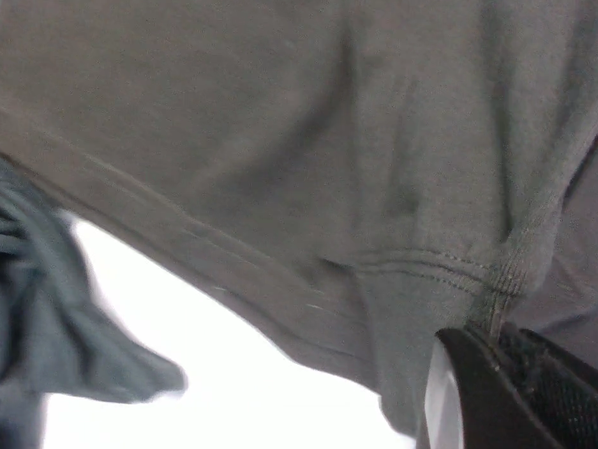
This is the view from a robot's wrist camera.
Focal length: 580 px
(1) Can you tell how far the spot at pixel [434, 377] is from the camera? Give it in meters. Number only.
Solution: 0.118
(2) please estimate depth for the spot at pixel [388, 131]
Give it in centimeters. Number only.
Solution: 22.1
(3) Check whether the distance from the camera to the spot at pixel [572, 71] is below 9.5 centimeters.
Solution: no
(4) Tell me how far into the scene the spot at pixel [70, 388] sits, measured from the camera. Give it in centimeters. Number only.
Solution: 26.9
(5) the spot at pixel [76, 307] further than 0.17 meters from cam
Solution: yes
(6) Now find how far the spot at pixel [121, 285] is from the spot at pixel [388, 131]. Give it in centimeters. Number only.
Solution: 14.2
